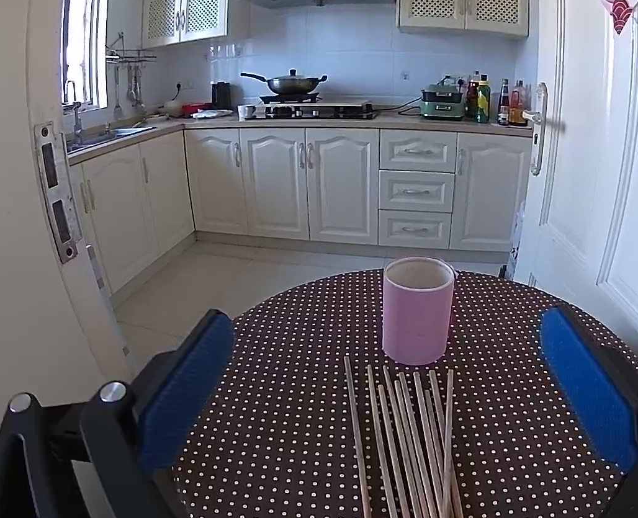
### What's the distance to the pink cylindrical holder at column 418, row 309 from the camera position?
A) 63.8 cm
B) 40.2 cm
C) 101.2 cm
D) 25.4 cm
B) 40.2 cm

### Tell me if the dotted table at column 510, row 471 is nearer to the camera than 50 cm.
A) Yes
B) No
A) Yes

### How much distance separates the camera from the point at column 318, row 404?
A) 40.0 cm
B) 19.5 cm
A) 40.0 cm

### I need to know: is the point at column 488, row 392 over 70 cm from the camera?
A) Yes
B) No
B) No

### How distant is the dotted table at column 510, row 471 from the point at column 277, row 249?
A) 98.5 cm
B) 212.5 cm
B) 212.5 cm

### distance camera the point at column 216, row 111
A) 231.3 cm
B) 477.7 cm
A) 231.3 cm

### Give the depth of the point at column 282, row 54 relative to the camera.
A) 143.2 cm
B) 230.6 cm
B) 230.6 cm

